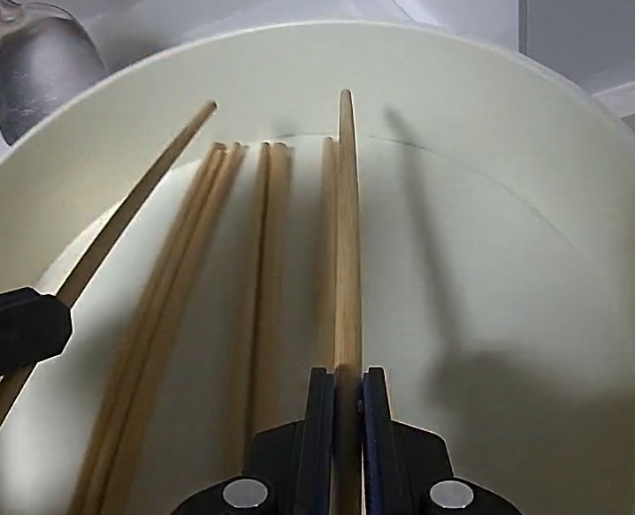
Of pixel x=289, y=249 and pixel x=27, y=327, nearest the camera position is pixel x=27, y=327.
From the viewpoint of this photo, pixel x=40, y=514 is 17.4 cm away.
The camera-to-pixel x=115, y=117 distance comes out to 23.1 cm.
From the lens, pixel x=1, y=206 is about 21.7 cm away.
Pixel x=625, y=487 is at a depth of 13.2 cm.
